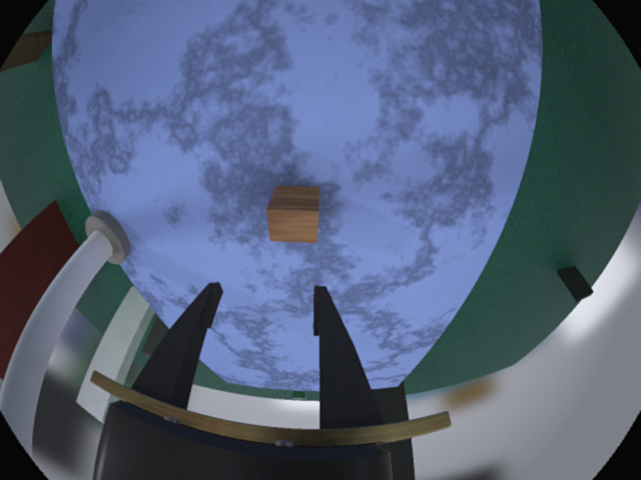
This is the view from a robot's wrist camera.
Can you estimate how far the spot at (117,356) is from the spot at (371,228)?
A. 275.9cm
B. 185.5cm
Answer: B
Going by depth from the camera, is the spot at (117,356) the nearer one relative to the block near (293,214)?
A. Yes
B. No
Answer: B
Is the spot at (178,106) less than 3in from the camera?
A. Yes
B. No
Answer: B
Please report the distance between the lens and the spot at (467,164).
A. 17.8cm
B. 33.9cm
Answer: A
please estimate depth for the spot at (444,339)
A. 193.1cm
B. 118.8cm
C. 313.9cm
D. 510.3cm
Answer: A
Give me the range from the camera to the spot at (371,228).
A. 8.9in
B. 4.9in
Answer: A
